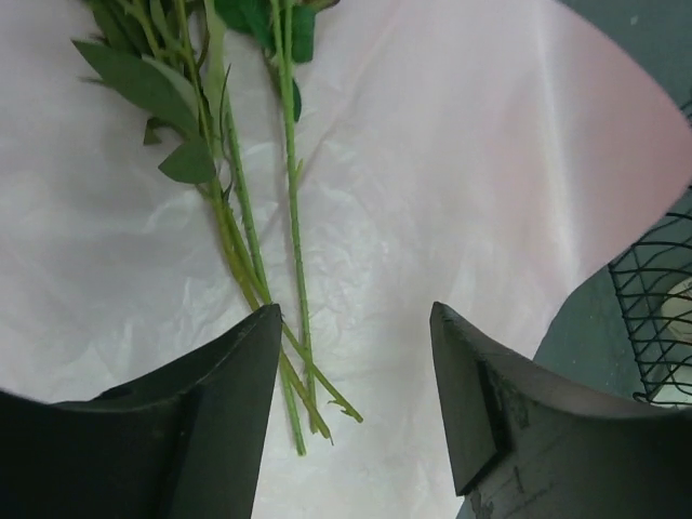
Say the depth of point [122, 266]. Use centimeters. Answer in JSON.
=> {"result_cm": 23.8}
Does point [469, 501] sit beyond the 20 cm mark from the camera? Answer in JSON.
=> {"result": false}
What is the true 3D distance from point [469, 501] to point [266, 190]? Use centimeters. Answer in JSON.
=> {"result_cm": 21.4}
What's the camera's distance to point [101, 169]? Use centimeters. Answer in JSON.
=> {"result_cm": 22.9}
